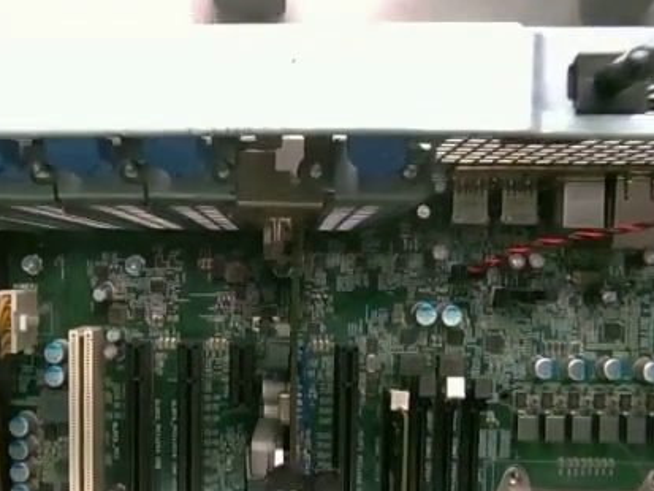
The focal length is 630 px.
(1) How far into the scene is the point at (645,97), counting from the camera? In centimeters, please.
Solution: approximately 10.2 cm
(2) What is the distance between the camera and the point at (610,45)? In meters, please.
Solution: approximately 0.103 m
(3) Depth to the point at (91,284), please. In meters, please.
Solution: approximately 0.241 m
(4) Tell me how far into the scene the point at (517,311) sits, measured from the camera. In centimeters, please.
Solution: approximately 25.1 cm
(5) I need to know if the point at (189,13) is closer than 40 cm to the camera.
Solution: yes
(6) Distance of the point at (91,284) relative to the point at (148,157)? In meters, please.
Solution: approximately 0.133 m
